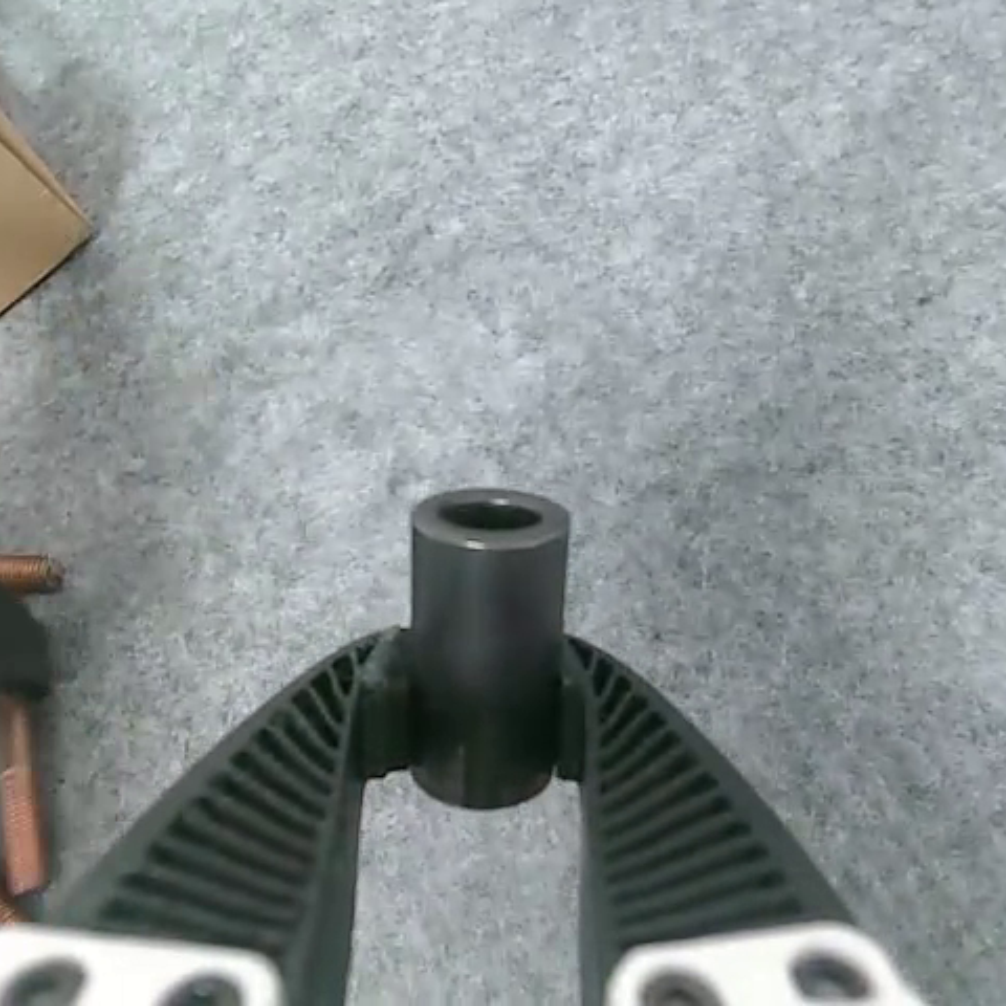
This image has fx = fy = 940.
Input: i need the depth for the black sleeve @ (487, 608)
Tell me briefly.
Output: From the lens, the black sleeve @ (487, 608) is about 11.1 centimetres away.
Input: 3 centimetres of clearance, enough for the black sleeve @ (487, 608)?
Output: yes
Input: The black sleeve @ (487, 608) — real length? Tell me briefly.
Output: In the real world, the longest dimension of the black sleeve @ (487, 608) is about 4.1 centimetres.
